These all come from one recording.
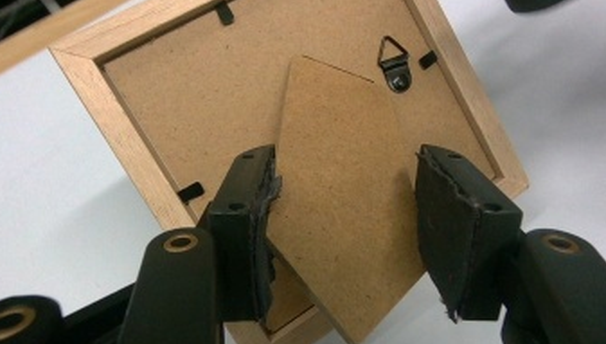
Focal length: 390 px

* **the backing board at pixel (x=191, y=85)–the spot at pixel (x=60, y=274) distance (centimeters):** 13.5
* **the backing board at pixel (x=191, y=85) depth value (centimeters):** 11.0
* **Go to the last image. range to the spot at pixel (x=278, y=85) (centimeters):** 11.8
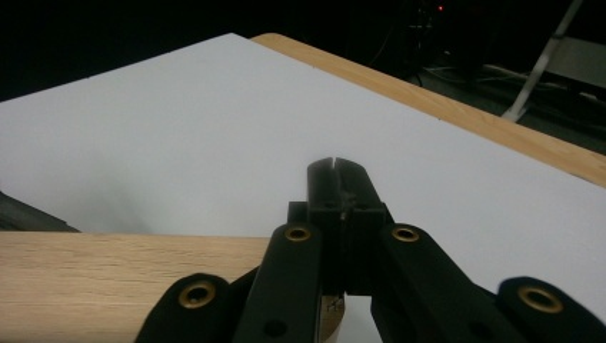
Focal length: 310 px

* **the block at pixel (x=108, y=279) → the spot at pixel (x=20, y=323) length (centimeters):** 2.3
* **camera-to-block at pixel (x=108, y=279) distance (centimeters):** 10.2
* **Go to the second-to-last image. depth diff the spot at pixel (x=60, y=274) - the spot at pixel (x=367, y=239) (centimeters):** 9.9
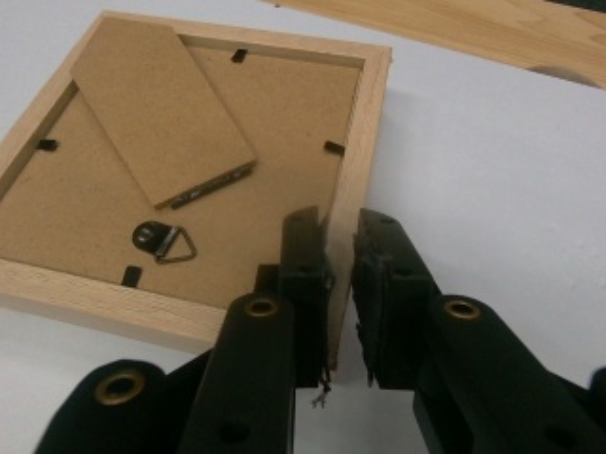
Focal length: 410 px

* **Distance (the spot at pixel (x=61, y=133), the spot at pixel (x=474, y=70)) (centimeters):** 17.6
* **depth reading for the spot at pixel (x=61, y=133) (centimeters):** 13.9
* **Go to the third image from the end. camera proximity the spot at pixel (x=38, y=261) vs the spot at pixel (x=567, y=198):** spot at pixel (x=567, y=198)
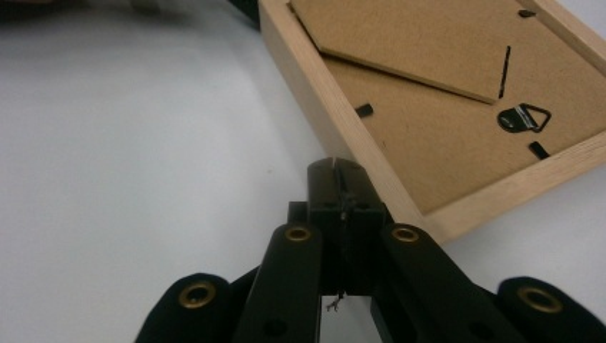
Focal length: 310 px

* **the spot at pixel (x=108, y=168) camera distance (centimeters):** 12.8
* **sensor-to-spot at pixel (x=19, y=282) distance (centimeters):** 10.8
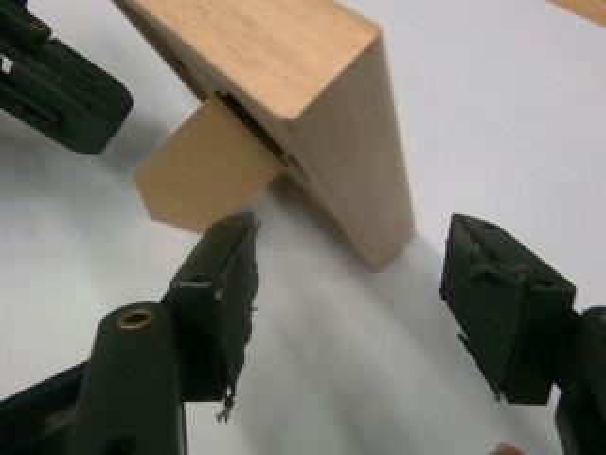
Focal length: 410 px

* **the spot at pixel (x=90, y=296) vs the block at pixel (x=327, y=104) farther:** spot at pixel (x=90, y=296)
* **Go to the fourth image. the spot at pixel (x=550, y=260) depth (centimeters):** 11.6
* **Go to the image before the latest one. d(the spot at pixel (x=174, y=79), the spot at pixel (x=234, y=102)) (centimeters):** 3.3
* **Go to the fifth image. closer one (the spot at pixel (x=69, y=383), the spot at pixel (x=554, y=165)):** spot at pixel (x=69, y=383)
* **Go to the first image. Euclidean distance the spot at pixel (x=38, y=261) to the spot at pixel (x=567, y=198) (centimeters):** 24.6
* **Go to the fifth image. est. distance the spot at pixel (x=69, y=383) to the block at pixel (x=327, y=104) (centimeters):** 6.7
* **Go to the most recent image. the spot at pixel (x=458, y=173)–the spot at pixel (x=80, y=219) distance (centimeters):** 19.4
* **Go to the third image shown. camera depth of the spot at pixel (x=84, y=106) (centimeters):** 14.5
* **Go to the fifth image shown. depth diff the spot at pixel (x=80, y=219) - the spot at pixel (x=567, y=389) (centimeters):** 13.2
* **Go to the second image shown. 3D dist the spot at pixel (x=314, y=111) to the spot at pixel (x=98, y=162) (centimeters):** 23.9
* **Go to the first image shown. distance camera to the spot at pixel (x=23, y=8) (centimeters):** 168.0
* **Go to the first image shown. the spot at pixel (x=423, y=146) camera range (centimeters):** 9.6
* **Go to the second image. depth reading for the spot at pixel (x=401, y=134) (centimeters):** 34.8
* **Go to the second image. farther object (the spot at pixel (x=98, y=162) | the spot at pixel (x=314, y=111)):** spot at pixel (x=314, y=111)
